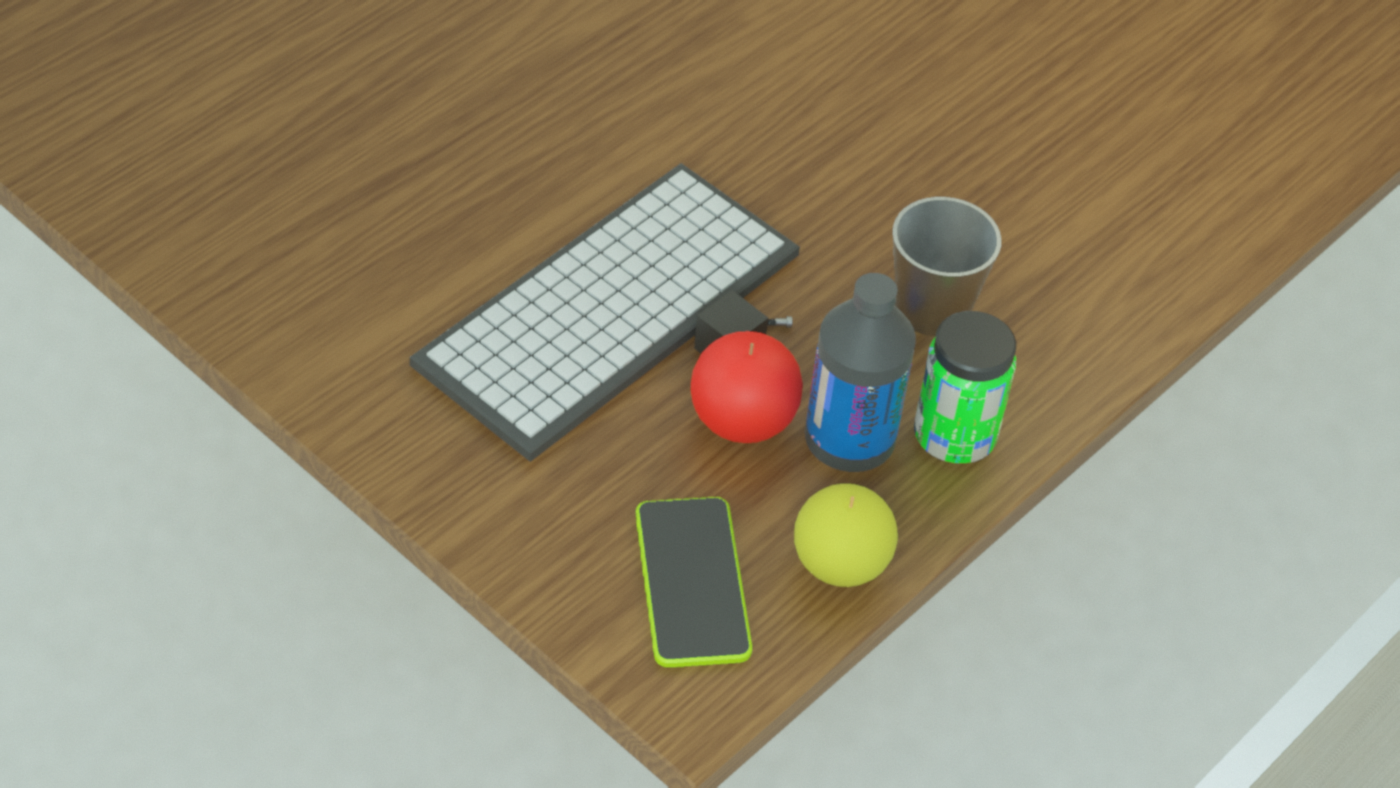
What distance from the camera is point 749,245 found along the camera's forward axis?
1.958m

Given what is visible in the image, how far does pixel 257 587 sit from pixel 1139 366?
3.270 ft

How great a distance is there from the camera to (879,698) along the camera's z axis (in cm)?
245.2

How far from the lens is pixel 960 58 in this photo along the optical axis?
2.136 metres

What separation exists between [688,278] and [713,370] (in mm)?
146

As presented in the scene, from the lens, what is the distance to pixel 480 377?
1.850m

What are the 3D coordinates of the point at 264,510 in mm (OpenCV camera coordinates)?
(-451, 121, 2552)

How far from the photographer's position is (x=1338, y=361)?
9.121 ft

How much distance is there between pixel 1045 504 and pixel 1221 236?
2.150 ft

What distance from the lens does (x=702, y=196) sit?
1986 mm

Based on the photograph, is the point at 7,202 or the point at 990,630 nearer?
the point at 7,202

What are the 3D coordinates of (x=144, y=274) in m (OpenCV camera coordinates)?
(-0.432, -0.093, 1.917)

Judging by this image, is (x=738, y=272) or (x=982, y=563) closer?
(x=738, y=272)

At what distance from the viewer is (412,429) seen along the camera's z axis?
1.835m

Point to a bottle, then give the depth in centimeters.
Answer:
[860,378], 175.4 centimeters

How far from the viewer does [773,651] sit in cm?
172.9

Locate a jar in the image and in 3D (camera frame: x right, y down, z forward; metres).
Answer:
[965,387], at (0.191, -0.005, 1.776)

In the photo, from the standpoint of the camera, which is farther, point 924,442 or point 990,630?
point 990,630

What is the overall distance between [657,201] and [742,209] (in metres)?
0.069
